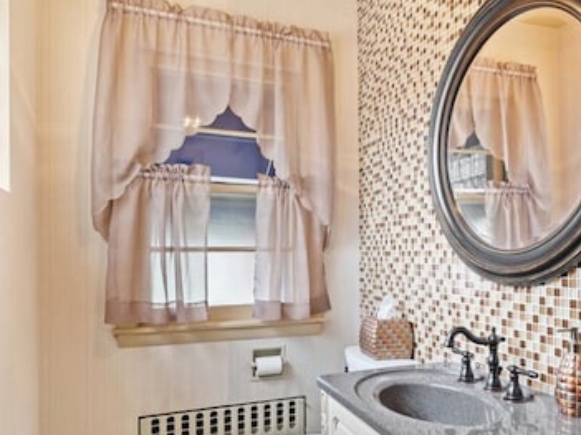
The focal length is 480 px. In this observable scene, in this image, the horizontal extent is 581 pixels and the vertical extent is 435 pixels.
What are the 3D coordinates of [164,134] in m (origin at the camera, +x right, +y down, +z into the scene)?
(-0.53, -0.35, 2.23)

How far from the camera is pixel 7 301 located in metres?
1.63

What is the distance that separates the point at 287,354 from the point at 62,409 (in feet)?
3.15

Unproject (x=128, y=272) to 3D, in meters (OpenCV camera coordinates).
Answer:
(-0.66, 0.24, 2.11)

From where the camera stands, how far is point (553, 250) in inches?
46.5

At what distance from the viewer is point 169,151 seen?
2.23 m

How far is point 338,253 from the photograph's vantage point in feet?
8.09

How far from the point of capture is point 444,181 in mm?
1683

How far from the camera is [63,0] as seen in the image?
88.0 inches

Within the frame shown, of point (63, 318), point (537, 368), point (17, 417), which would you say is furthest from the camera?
point (63, 318)

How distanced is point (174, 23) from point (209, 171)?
2.14 feet

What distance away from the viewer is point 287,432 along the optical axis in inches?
89.6

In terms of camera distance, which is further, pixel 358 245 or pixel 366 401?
pixel 358 245

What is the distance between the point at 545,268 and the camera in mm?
1222

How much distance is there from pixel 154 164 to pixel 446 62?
128 cm

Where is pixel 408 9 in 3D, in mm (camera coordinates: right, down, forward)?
(513, -886, 2102)

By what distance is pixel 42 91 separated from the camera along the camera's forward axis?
2181mm

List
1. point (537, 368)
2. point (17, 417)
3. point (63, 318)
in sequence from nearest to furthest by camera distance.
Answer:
point (537, 368) < point (17, 417) < point (63, 318)

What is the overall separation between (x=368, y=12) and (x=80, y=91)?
1.39m

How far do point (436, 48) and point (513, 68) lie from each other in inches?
19.7

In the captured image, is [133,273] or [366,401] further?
[133,273]

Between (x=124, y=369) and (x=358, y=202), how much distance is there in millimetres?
1338

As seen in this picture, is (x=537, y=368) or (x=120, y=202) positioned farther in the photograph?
(x=120, y=202)
